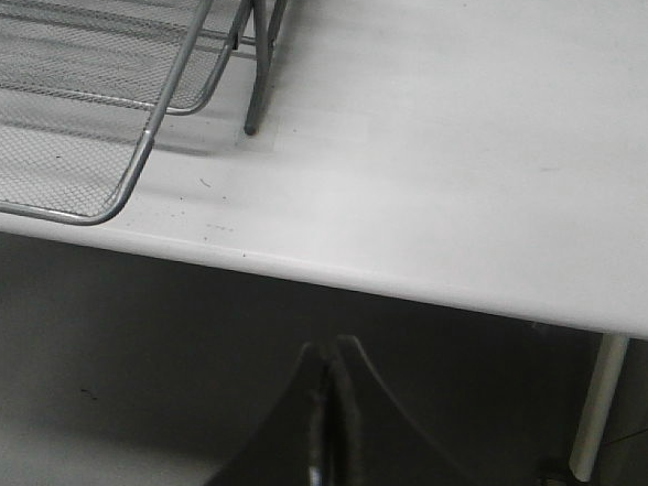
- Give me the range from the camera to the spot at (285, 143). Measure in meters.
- 0.443 m
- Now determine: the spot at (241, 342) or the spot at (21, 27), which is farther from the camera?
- the spot at (241, 342)
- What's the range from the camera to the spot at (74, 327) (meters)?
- 1.155 m
